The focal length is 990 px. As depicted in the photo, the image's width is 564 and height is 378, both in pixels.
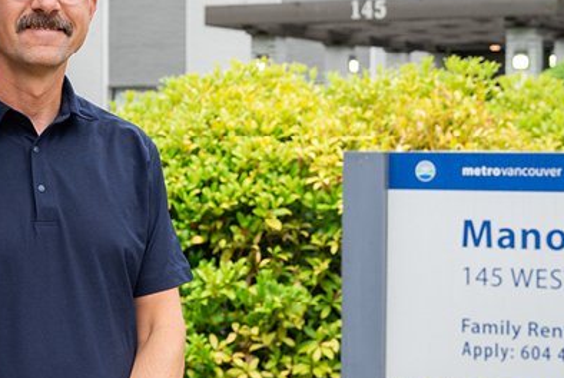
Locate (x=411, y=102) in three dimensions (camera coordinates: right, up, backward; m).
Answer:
(0.64, 0.43, -4.95)

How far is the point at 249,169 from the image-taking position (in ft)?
14.9

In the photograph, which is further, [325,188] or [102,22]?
[102,22]

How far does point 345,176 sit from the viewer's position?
11.1 feet

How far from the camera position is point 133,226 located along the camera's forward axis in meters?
2.24

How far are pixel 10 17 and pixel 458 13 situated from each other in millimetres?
10991

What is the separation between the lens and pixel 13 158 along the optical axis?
2.11m

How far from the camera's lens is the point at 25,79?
2.19 m

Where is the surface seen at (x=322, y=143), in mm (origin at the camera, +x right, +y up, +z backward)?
(183, 203, -4474)

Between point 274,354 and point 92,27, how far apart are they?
19.1 m

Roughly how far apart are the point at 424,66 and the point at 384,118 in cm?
69

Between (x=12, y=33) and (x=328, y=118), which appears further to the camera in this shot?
(x=328, y=118)

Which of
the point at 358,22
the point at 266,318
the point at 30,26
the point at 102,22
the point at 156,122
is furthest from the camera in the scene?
the point at 102,22

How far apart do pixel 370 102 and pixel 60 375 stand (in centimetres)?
344

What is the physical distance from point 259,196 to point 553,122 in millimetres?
2170

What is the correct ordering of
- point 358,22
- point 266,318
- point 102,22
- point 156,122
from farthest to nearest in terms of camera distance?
point 102,22 > point 358,22 > point 156,122 > point 266,318

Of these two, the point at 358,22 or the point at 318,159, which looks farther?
the point at 358,22

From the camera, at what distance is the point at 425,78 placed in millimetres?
5378

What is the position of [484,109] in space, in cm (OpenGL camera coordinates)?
(102, 40, -503)

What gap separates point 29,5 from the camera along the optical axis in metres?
2.14

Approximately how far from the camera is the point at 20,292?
204 centimetres

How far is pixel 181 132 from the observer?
4697mm

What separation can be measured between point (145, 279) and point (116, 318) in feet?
0.47
